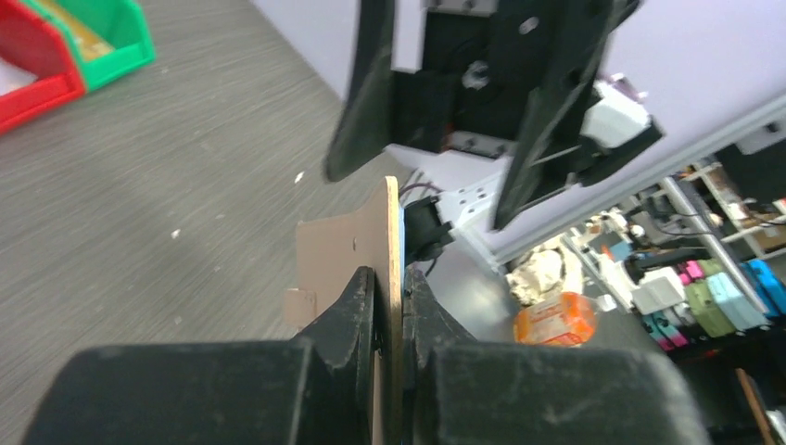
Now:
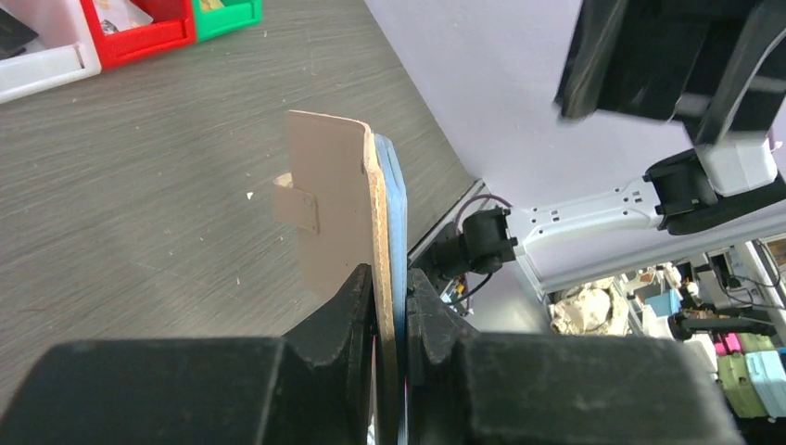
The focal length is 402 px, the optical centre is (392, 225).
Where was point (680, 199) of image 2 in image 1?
[582, 156]
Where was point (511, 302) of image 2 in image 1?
[469, 281]
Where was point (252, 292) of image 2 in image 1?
[195, 328]
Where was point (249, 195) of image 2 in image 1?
[175, 233]
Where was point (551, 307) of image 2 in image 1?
[508, 276]
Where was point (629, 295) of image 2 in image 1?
[584, 248]
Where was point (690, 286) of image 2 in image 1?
[635, 228]
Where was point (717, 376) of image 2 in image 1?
[686, 305]
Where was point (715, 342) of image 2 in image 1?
[679, 273]
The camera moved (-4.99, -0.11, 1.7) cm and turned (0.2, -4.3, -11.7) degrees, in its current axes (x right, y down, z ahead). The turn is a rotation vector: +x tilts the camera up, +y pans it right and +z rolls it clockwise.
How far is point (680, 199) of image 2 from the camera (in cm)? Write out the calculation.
Match in image 1: (582, 156)
Lens distortion: small
Corrected for the turn = (582, 156) rotated by (-0.2, 4.3, 11.7) degrees = (631, 199)
Disparity in x = 631 - 680 = -49 px
Pixels from centre = 631 - 392 = 239 px
Depth = (focal length · move right - pixels from centre · move ahead) / disparity = (402 · (-4.99) - 239 · 1.7) / (-49) = (-2005.98 - 406.3) / (-49) = -2412.28 / (-49) = 49.2 cm
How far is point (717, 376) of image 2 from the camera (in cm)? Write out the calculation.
Match in image 1: (686, 305)
Lens distortion: small
Corrected for the turn = (686, 305) rotated by (-0.2, 4.3, 11.7) degrees = (711, 376)
Disparity in x = 711 - 717 = -6 px, too small to triangulate
Estimated depth ≈ 366.0 cm
